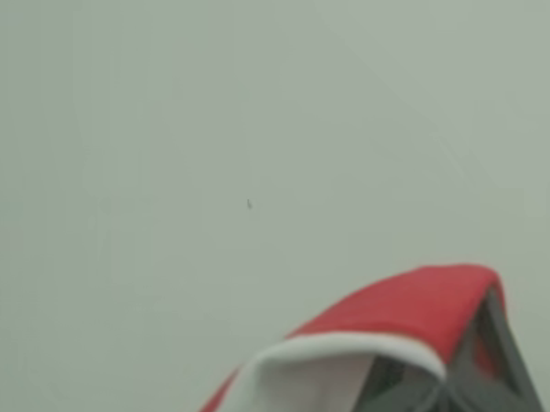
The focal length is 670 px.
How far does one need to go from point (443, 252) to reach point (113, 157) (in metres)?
0.338

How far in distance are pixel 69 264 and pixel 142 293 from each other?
0.195ft

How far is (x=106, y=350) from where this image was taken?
57.0 centimetres

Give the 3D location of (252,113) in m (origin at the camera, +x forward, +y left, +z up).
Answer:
(0.593, 0.015, 0.078)

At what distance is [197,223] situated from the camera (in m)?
0.586

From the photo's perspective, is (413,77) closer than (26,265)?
No

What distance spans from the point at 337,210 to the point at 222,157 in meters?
0.120

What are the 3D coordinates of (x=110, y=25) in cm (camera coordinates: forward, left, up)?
(54.2, 11.5, 13.2)

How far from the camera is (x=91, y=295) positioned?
0.561 meters

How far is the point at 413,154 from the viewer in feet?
2.174

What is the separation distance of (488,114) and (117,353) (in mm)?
433

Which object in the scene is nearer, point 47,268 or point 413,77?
point 47,268

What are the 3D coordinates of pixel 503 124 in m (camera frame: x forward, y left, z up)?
(0.703, -0.249, 0.092)

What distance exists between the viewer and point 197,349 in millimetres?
599

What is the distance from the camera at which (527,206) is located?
73.4 cm

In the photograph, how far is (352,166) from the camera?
63.9 cm

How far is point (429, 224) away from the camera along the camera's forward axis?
68.3cm

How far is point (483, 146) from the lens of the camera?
2.287 ft

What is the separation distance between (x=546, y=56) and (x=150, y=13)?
422mm

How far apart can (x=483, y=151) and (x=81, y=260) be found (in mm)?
407
